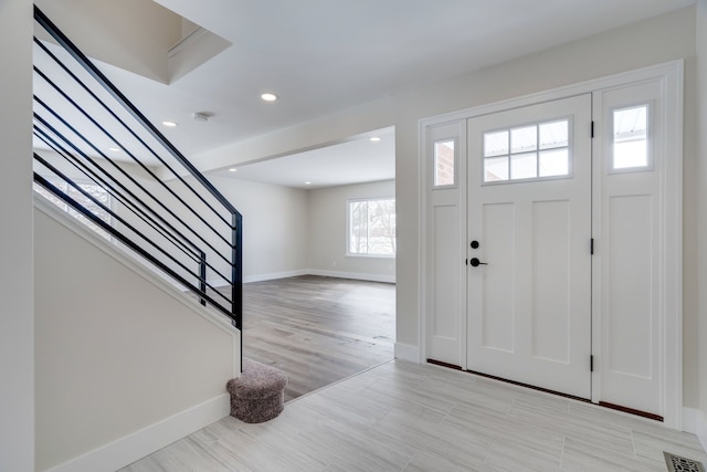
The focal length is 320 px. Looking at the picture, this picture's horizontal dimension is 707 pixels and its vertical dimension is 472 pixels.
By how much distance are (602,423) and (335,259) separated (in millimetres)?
7239

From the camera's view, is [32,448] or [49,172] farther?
[49,172]

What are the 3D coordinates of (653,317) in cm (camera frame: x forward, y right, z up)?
(201, 190, -52)

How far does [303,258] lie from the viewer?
938 cm

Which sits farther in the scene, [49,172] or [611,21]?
[49,172]

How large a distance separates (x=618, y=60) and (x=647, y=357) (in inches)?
77.0

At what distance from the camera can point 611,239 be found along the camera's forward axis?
7.07ft

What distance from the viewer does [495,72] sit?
8.44ft

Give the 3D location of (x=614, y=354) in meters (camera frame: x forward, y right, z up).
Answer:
(2.14, 1.76, -0.80)

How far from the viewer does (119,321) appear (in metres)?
1.62

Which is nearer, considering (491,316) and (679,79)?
(679,79)

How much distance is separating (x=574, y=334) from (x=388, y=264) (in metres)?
5.71

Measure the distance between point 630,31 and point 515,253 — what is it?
1.63m

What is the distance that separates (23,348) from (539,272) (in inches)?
115

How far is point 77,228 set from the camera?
149cm

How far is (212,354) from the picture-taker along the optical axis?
6.66ft

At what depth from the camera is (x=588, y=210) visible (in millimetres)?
2230

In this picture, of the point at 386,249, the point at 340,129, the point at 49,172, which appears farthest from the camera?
the point at 386,249

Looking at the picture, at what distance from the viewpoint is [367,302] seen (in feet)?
18.5

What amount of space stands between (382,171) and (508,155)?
4.35m

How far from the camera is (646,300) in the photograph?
2035 mm

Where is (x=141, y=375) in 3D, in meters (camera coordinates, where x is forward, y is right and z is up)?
(1.71, -1.14, -0.75)

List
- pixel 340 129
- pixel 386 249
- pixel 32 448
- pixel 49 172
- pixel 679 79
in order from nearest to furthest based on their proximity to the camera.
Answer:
pixel 32 448 < pixel 679 79 < pixel 340 129 < pixel 49 172 < pixel 386 249
